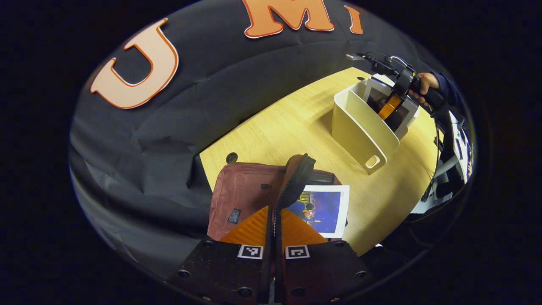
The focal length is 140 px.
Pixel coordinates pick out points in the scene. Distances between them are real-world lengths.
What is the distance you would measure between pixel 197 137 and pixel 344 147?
1.898 ft

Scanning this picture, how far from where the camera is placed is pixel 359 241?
0.961 feet

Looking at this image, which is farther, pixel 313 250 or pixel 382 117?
pixel 382 117

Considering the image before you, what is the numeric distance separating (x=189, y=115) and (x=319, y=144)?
479 mm

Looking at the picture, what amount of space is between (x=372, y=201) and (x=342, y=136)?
0.901ft

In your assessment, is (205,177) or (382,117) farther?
(205,177)

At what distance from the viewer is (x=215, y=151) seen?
59.7cm

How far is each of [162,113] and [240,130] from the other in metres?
0.360

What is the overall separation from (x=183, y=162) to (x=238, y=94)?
0.401 metres

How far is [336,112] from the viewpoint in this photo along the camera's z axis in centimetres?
33.2

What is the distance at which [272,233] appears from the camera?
0.302 feet

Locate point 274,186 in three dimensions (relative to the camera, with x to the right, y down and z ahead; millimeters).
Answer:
(11, 102, 394)

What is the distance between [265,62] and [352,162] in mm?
489

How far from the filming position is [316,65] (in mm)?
454

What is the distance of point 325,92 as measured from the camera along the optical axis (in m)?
0.566

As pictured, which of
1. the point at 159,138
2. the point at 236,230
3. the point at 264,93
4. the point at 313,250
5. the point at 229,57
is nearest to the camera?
the point at 313,250

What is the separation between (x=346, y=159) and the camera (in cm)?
42.6

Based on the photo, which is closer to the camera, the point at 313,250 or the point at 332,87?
the point at 313,250

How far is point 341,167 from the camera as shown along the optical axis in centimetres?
42.1

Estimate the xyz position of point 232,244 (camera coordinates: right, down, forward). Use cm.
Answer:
(-2.5, 6.5, 6.8)

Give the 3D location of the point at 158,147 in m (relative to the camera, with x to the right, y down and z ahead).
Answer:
(-0.450, -0.040, 0.400)

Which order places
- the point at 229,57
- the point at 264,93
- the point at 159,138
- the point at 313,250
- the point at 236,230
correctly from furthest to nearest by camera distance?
the point at 264,93, the point at 159,138, the point at 229,57, the point at 236,230, the point at 313,250

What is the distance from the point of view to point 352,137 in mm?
345
